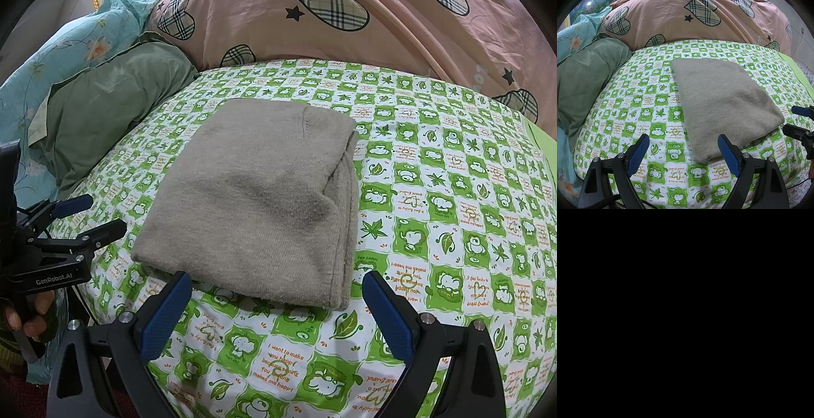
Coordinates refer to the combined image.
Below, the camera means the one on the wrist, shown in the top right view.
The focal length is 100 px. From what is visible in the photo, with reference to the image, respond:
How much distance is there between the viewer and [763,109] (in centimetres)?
17.7

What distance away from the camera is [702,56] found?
375mm

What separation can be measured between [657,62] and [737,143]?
401mm

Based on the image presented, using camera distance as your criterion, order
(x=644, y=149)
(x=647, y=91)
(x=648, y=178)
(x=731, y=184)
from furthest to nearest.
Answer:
(x=647, y=91)
(x=648, y=178)
(x=731, y=184)
(x=644, y=149)

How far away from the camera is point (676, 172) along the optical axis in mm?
154

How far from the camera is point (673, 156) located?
0.568 ft

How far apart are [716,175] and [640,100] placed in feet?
0.898

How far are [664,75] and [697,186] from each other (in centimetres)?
34.1

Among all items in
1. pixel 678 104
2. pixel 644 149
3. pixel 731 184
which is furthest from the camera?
pixel 678 104

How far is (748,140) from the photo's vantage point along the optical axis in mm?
149

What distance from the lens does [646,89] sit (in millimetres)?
305

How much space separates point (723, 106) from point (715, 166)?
11.5 centimetres

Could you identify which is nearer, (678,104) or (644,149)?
(644,149)

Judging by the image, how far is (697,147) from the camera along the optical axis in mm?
155

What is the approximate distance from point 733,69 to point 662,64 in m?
0.272

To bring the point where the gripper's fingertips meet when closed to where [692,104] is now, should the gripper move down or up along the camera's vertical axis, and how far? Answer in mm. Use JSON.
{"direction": "up", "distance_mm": 41}

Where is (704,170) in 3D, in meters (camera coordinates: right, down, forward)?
(0.038, 0.114, 0.151)

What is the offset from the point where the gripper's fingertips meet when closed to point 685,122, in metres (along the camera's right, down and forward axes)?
(0.004, -0.008, 0.058)

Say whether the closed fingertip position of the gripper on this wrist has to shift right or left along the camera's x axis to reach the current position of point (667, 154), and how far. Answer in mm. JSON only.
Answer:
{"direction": "left", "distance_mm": 30}

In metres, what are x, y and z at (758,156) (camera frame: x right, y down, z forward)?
(0.160, 0.104, 0.147)

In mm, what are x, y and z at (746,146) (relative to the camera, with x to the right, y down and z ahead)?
(131, 79, 165)

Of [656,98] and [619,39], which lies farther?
[619,39]

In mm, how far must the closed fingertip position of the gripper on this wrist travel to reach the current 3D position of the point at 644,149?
55

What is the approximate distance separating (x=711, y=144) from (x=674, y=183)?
9.8 centimetres

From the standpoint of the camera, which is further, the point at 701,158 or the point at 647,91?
the point at 647,91

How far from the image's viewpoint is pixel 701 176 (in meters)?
0.144

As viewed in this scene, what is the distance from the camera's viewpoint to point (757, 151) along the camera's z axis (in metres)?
0.155
